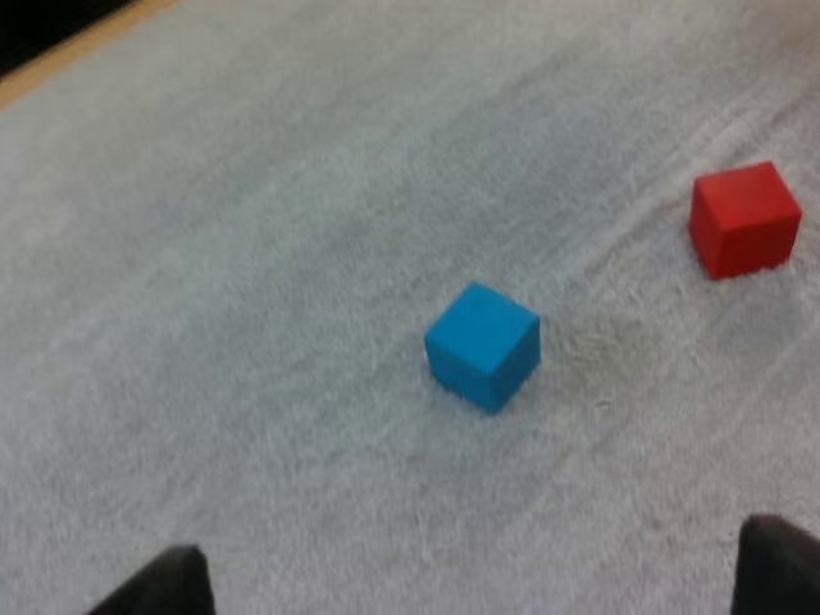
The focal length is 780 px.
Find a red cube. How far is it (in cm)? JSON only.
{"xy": [743, 218], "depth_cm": 38.1}
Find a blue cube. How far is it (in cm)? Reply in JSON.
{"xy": [483, 344], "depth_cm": 36.4}
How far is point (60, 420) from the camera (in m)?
0.426
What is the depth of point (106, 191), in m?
0.521
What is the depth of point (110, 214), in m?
0.507
